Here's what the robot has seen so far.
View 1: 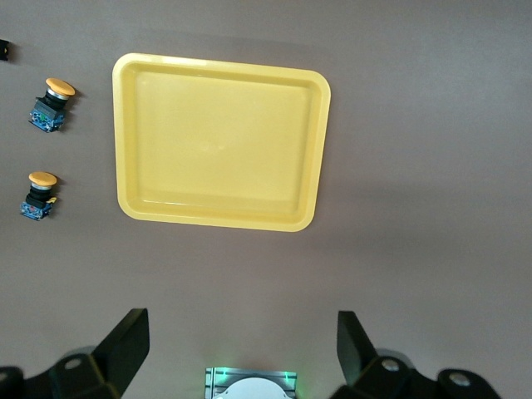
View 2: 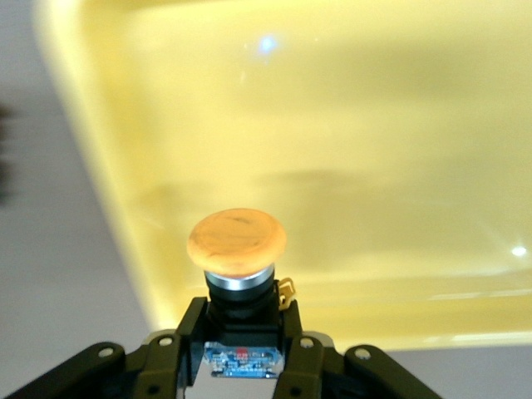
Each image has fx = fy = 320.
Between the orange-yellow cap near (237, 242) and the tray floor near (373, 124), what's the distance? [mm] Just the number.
115

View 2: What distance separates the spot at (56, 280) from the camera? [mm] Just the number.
253

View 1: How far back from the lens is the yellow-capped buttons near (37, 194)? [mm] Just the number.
534

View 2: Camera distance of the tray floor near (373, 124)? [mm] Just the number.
189

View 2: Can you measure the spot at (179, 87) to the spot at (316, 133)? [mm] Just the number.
82

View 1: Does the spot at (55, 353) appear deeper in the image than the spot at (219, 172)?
Yep.

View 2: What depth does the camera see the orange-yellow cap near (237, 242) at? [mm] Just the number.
124

